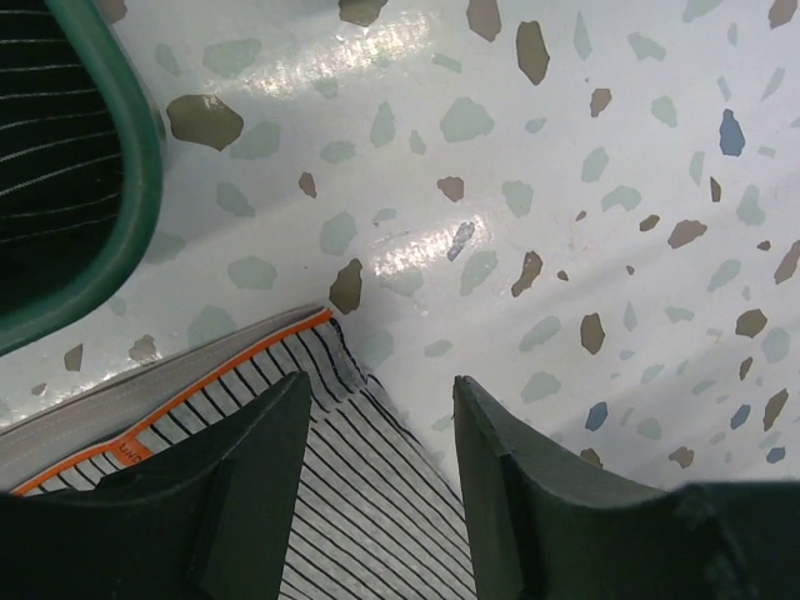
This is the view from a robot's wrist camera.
[request] Which way, right or left, is the correct direction to pan the camera to centre the green tray @ (51,311)?
[reply] Left.
[request] Hooking the green tray @ (51,311) and towing it rightward across the picture would take it which way, toward the centre or away from the centre?
[reply] Toward the centre.
